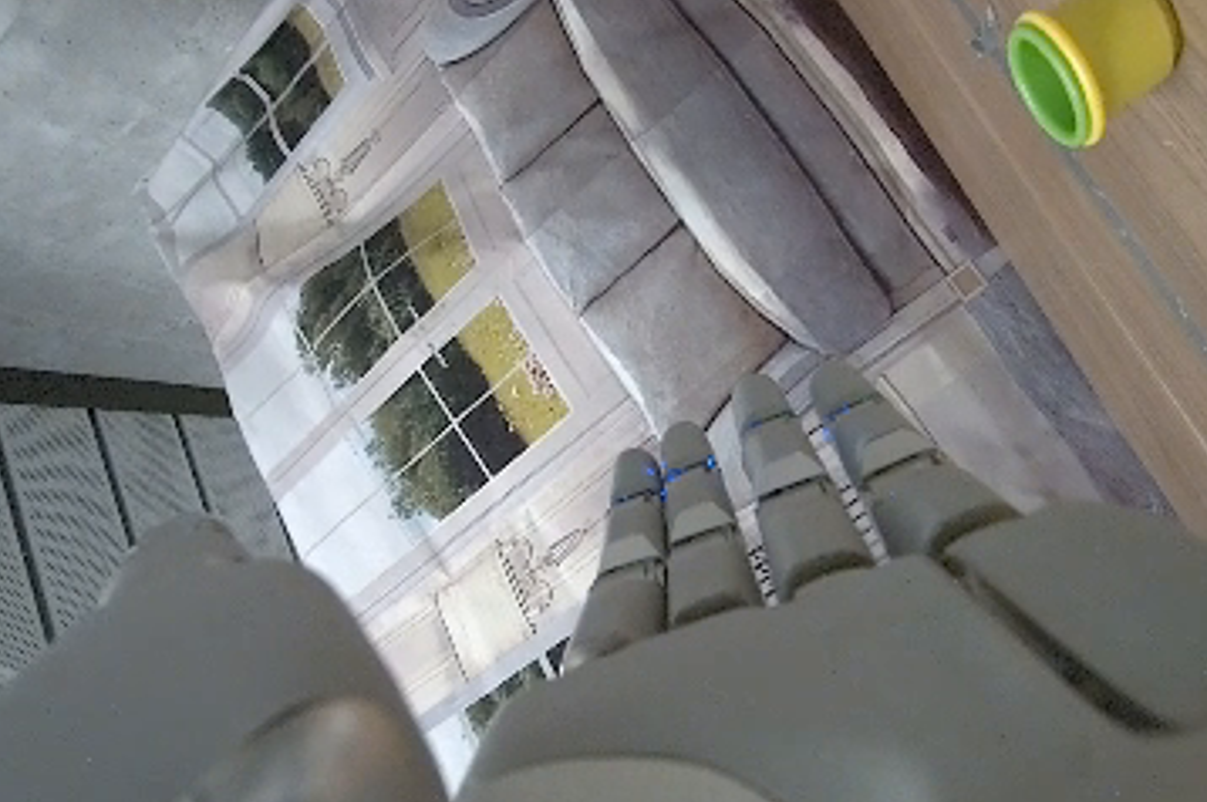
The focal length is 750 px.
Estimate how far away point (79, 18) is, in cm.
101.1
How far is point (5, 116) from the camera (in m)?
1.07
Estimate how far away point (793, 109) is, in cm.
74.5
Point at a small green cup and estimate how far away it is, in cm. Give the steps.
Pixel: (1087, 52)
Edges: (1056, 7), (1140, 99)
Span in the image = sqrt((1140 - 1056)**2 + (99 - 7)**2) = 125 px
Physical span ~ 4.6 cm
Depth = focal length * physical span / span in the image = 750 * 4.6 / 125 = 27.6 cm
